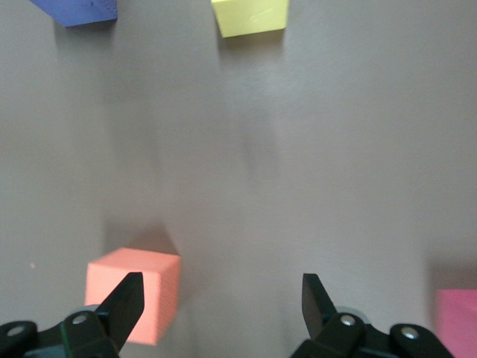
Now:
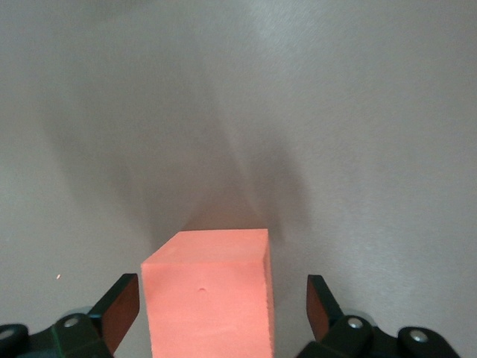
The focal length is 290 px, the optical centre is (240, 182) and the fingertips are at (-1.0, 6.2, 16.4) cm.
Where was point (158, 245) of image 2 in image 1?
[107, 254]
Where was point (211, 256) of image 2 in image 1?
[132, 266]
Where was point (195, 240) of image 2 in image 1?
[128, 255]
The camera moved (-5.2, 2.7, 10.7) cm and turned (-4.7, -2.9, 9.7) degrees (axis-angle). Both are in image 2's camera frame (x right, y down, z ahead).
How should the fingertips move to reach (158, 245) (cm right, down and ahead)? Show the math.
Match in image 1: (107, 254)
Lens distortion: small, but the point shifts too little to triangulate reliably
Depth: about 20.6 cm
Right of the camera = (x - centre x) * depth / focal length = (158 - 240) * 20.6 / 290 = -5.8 cm
Down from the camera = (y - centre y) * depth / focal length = (245 - 182) * 20.6 / 290 = 4.5 cm
From the fingertips = (right, down, depth) - fingertips = (-5.8, 4.5, 20.6) - (-1.0, 6.2, 16.4) = (-4.8, -1.7, 4.2) cm
Would closing now pinch that exact spot? no
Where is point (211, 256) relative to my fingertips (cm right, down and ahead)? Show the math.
Match in image 1: (132, 266)
Lens distortion: small
With the camera's turn undone = (132, 266) rotated by (4.7, 2.9, -9.7) degrees = (164, 255)
Shift in x = 164 - 211 = -47 px
Pixels from centre = 164 - 240 = -76 px
Depth = (focal length * move right - pixels from centre * move ahead) / shift = (290 * (-5.2) - (-76) * 10.7) / (-47) = (-1508 - (-813.2)) / (-47) = -694.8 / (-47) = 14.8 cm
Right of the camera = (x - centre x) * depth / focal length = (211 - 240) * 14.8 / 290 = -1.5 cm
Down from the camera = (y - centre y) * depth / focal length = (256 - 182) * 14.8 / 290 = 3.8 cm
From the fingertips = (right, down, depth) - fingertips = (-1.5, 3.8, 14.8) - (-1.0, 6.2, 16.4) = (-0.5, -2.4, -1.6) cm
Would closing now pinch that exact spot? no
